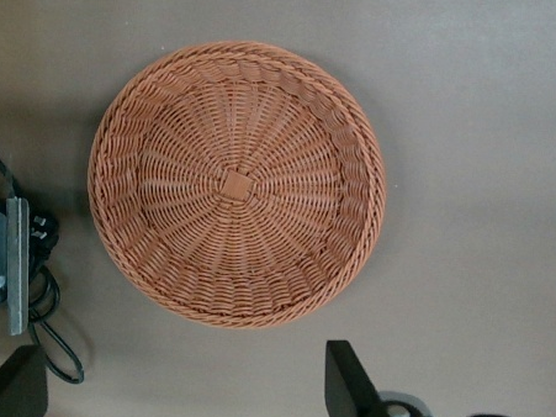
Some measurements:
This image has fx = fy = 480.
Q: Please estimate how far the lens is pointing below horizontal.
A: 71°
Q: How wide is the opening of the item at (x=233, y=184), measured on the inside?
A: 27.2 cm
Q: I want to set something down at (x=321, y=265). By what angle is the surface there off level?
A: 60°
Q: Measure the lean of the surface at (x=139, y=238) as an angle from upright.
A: 35°
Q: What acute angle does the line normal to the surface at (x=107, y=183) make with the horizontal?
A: 38°
